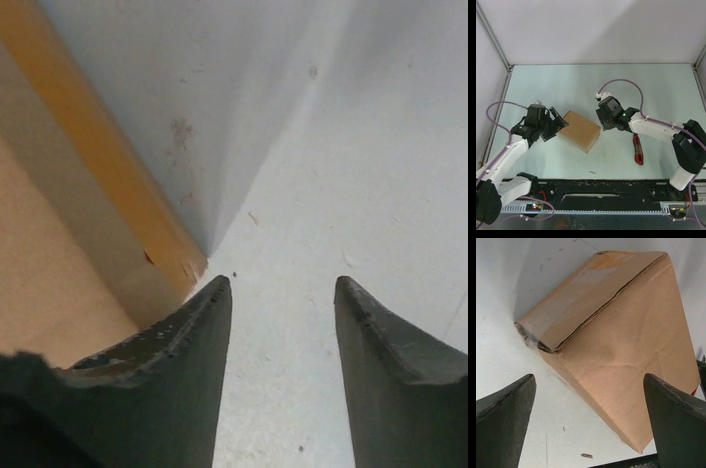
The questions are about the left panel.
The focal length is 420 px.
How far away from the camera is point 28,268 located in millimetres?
127

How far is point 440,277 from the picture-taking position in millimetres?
211

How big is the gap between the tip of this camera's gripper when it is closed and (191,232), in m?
0.087

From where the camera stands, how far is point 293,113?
20.6cm

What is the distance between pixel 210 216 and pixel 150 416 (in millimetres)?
157

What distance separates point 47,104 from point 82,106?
0.107 feet

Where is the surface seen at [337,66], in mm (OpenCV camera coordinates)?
(50, -82, 199)

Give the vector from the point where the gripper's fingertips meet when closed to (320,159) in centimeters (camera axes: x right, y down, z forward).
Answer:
(2.7, -5.6, 6.0)

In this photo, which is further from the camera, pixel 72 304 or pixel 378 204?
pixel 378 204

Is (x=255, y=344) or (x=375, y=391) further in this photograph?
(x=255, y=344)

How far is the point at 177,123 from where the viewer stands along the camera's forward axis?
21.4 cm

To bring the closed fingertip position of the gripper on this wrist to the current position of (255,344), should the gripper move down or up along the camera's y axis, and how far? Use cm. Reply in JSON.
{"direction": "down", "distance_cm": 4.3}

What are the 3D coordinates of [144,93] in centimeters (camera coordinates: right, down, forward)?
(-4.3, -7.0, 21.3)

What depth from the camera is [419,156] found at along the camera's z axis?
0.201m

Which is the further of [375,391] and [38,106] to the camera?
[38,106]

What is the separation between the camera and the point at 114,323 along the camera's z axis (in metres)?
0.129

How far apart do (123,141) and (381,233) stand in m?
0.137

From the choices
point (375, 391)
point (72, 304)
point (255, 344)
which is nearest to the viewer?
point (375, 391)

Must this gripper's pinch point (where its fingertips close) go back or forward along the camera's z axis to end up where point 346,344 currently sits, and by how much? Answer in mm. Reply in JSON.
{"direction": "back", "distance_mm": 29}

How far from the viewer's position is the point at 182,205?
222mm

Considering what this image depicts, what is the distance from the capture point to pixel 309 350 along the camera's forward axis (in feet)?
0.746

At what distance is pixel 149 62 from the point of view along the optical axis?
210 mm

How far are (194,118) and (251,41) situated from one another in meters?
0.046

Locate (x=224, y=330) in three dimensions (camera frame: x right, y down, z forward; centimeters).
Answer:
(-0.3, 3.1, 13.8)

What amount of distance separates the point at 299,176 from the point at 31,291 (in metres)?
0.132

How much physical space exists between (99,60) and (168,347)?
0.174 meters

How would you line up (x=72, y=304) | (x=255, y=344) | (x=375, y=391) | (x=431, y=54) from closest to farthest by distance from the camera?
1. (x=375, y=391)
2. (x=72, y=304)
3. (x=431, y=54)
4. (x=255, y=344)
